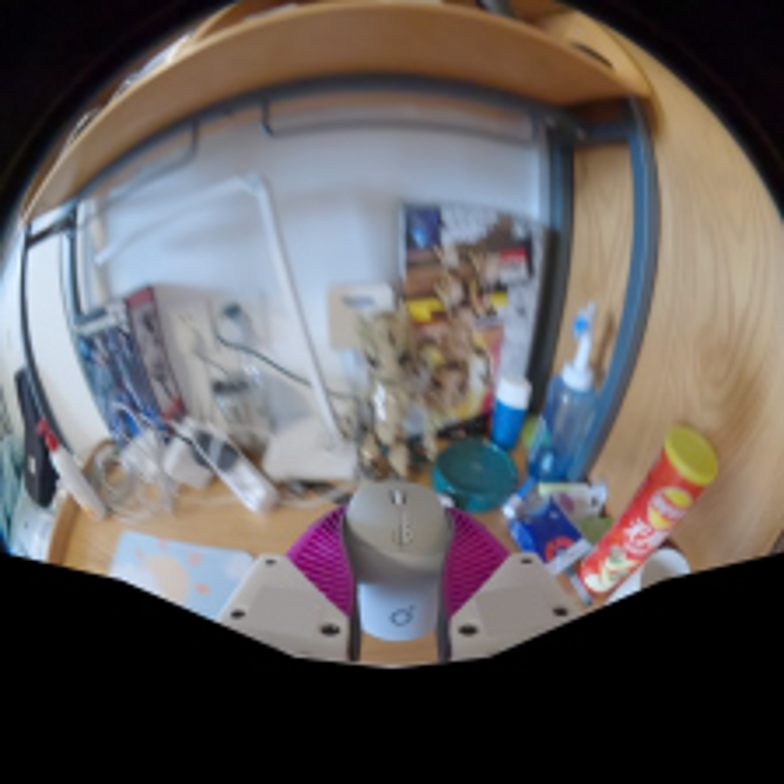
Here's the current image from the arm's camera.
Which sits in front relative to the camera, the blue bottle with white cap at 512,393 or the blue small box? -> The blue small box
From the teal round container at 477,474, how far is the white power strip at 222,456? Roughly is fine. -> 0.35 meters
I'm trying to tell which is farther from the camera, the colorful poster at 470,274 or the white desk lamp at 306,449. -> The white desk lamp
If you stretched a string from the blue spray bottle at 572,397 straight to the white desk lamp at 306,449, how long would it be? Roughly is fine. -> 0.38 meters
